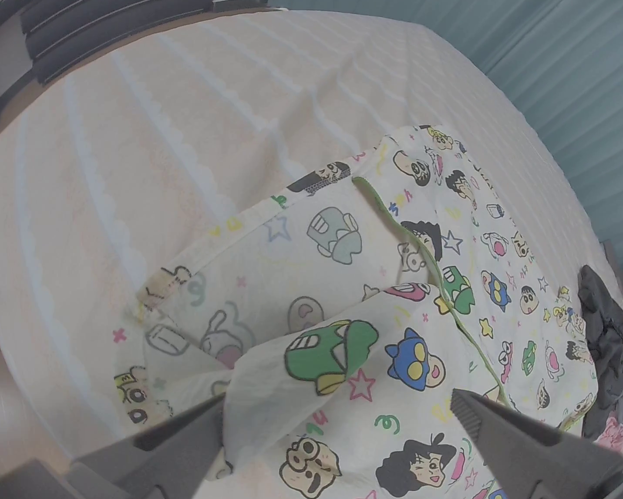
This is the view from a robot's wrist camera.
Operator: Which is closer to the camera if you compare the spot at (460, 183) and the spot at (173, 228)? Answer in JSON.
Robot: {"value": "spot at (173, 228)"}
Operator: What's the distance from my viewpoint to the spot at (298, 212)? Give it in centimetres. Answer in JSON.
Robot: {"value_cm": 17.0}
Operator: Tell me the depth offset from the spot at (428, 400) to the spot at (274, 109). Give it in centimetres. Answer in JSON.
Robot: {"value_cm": 8.3}
Operator: depth of the spot at (291, 174)
Give it in centimetres. Answer in JSON.
Robot: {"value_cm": 18.6}
Operator: how far away is the spot at (248, 205) from the camera in this shot
Give it in centimetres. Answer in JSON.
Robot: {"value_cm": 16.4}
